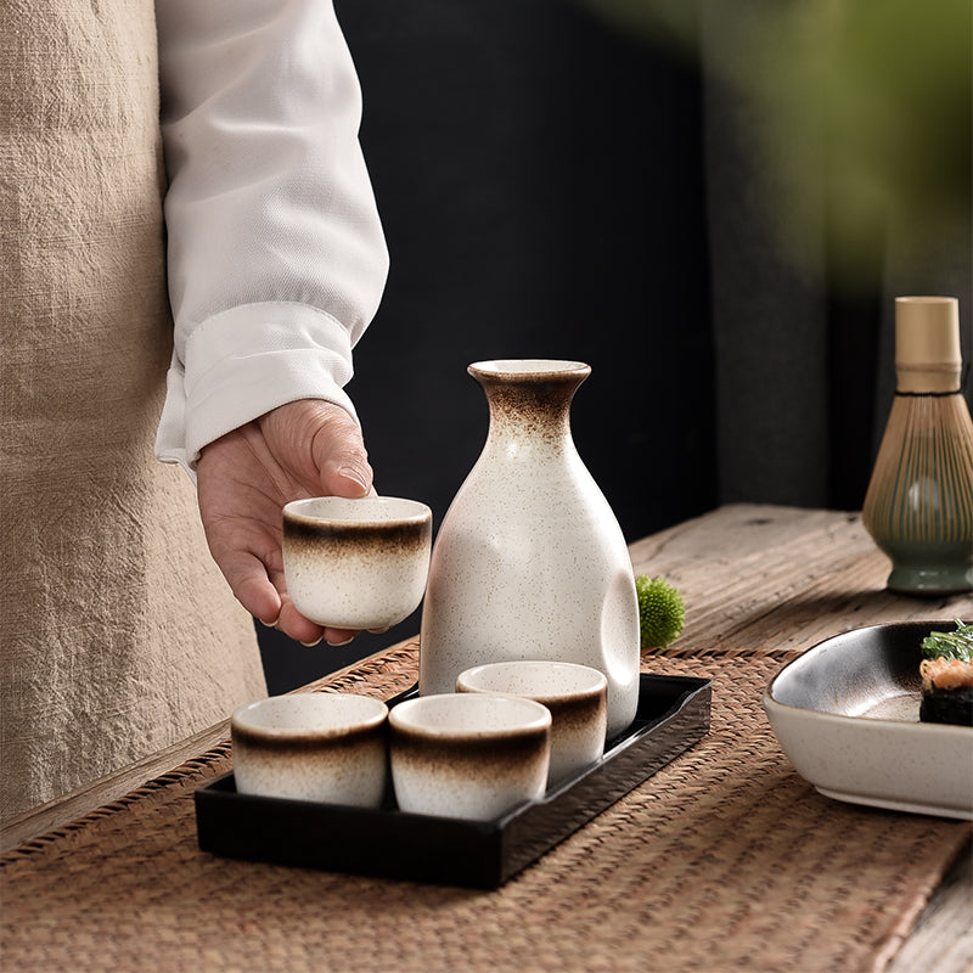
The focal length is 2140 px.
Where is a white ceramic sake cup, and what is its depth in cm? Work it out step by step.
Location: (468, 754)
Edge pixels: (391, 759), (550, 749)
Apparent size = √((550 - 391)² + (759 - 749)²) = 159 px
True size ≈ 5.3 cm
Distance = focal length × true size / apparent size = 2140 × 5.3 / 159 = 71.3 cm
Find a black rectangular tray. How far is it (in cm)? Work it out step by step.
Location: (443, 834)
Edge pixels: (202, 849), (706, 732)
Apparent size = √((706 - 202)² + (849 - 732)²) = 517 px
True size ≈ 17.3 cm
Distance = focal length × true size / apparent size = 2140 × 17.3 / 517 = 71.6 cm
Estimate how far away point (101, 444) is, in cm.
93.9
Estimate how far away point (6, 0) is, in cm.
88.8
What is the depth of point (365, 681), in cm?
92.4
